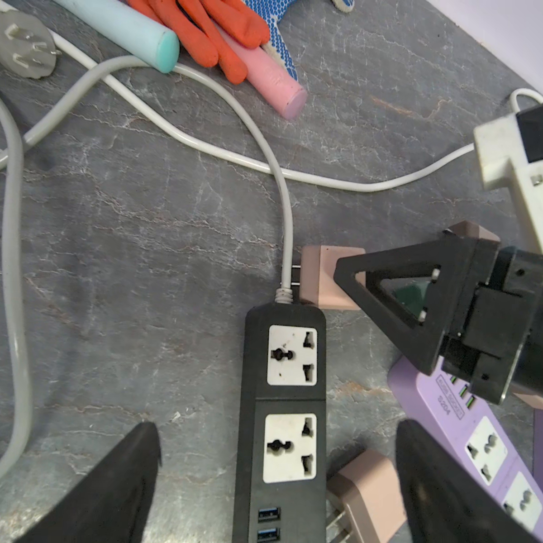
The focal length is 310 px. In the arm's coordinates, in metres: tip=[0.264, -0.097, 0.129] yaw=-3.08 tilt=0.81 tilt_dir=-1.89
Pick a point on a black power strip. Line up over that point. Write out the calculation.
Black power strip: at (282, 460)
Where the gripper would land: (201, 398)
Gap right in the image ≈ 0.043 m
Gap up in the image ≈ -0.031 m
Image right, in the arm's axes = (cos(yaw), sin(yaw)) = (cos(-3.08), sin(-3.08)) = (-0.998, -0.062)
Image up, in the arm's axes = (-sin(yaw), cos(yaw)) = (0.062, -0.998)
Move = gap right * image right + gap up * image up = 0.043 * (-0.998, -0.062) + (-0.031) * (0.062, -0.998) = (-0.045, 0.028) m
Target = tip + move = (0.264, -0.097) + (-0.045, 0.028) = (0.219, -0.069) m
Length of the move = sqrt((-0.045)^2 + 0.028^2) = 0.053 m
Lined up before moving (within 0.02 m)? 0.053 >= 0.02, so no
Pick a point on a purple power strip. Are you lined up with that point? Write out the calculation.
Purple power strip: at (435, 400)
Where the gripper would land: (201, 398)
Gap right in the image ≈ 0.167 m
Gap up in the image ≈ -0.005 m
Image right, in the arm's axes = (cos(yaw), sin(yaw)) = (cos(-3.08), sin(-3.08)) = (-0.998, -0.062)
Image up, in the arm's axes = (-sin(yaw), cos(yaw)) = (0.062, -0.998)
Move = gap right * image right + gap up * image up = 0.167 * (-0.998, -0.062) + (-0.005) * (0.062, -0.998) = (-0.167, -0.005) m
Target = tip + move = (0.264, -0.097) + (-0.167, -0.005) = (0.097, -0.102) m
Length of the move = sqrt((-0.167)^2 + (-0.005)^2) = 0.167 m
Lined up (within 0.02 m)? 0.167 >= 0.02, so no
